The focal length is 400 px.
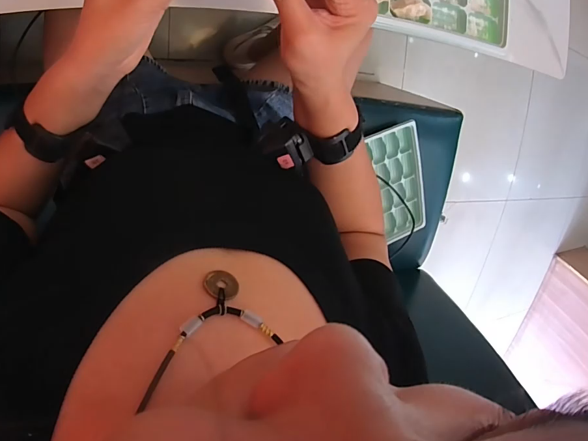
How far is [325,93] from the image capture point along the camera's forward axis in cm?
30.6

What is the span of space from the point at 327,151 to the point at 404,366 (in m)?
0.20

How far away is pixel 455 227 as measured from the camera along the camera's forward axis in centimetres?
187.6

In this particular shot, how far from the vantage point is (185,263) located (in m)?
0.24

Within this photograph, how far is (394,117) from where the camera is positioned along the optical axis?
0.87m

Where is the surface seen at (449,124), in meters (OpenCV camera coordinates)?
(0.405, -0.224, 0.934)

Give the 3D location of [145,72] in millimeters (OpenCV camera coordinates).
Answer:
(-234, -242, 581)

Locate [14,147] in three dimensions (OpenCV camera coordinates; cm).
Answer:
(-24.0, -6.2, 28.0)

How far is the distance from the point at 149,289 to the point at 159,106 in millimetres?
367

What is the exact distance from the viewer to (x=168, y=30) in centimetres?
100.8

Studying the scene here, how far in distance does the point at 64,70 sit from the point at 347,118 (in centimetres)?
23.8

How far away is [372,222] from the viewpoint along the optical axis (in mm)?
446

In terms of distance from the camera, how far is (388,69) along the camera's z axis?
52.11 inches

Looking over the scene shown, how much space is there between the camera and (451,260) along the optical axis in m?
1.97

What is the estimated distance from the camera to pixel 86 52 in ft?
0.73

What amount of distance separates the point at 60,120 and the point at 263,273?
7.75 inches
